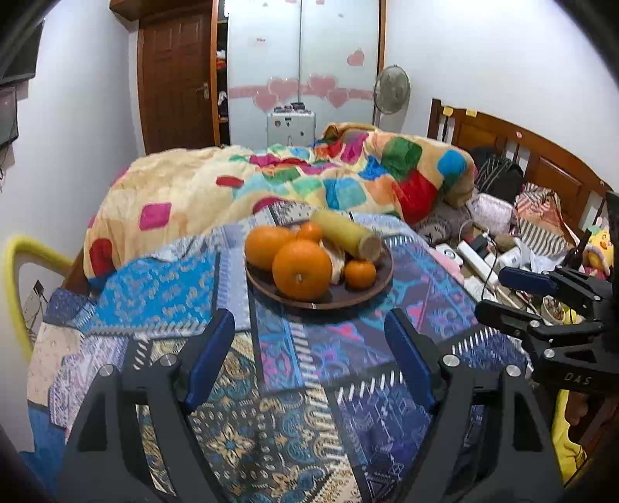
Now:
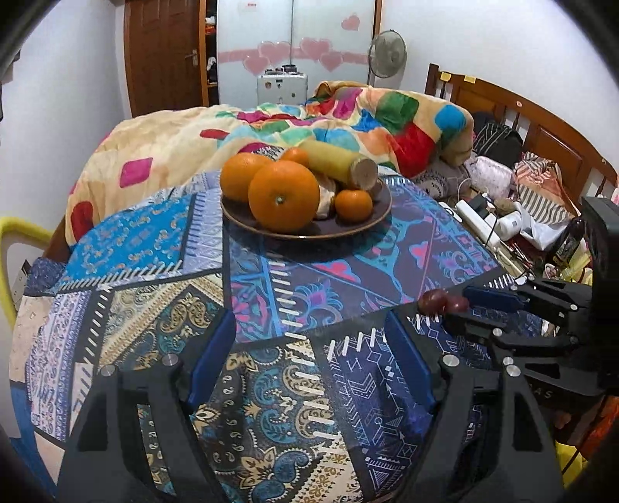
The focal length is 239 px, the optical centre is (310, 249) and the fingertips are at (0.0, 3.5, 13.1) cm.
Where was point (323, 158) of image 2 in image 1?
[334, 232]
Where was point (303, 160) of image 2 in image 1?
[318, 236]
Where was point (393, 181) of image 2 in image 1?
[396, 240]
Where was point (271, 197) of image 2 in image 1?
[292, 275]
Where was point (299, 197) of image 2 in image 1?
[314, 276]
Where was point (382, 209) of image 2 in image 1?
[384, 274]
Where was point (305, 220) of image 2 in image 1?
[319, 294]
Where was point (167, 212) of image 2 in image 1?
[194, 270]
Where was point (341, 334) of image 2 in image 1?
[348, 383]
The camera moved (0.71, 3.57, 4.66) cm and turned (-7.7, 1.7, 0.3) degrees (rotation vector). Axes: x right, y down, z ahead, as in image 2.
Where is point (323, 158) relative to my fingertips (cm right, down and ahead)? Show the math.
Match in image 1: (334, 232)
Lens distortion: too large to triangulate
Depth by eye ≈ 24.3 cm
Right of the camera ≈ 1.4 cm
Down from the camera ≈ -9.7 cm
From the fingertips = (right, down, depth) − fingertips = (1.4, -9.7, 24.3) − (0.0, 3.5, 13.1) = (1.4, -13.2, 11.2) cm
Is that point where the fingertips would close? no
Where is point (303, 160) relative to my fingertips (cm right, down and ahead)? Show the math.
Match in image 1: (318, 236)
Lens distortion: too large to triangulate
Depth by eye ≈ 22.7 cm
Right of the camera ≈ -0.7 cm
Down from the camera ≈ -8.9 cm
From the fingertips = (right, down, depth) − fingertips = (-0.7, -8.9, 22.7) − (0.0, 3.5, 13.1) = (-0.7, -12.4, 9.6) cm
Is that point where the fingertips would close? no
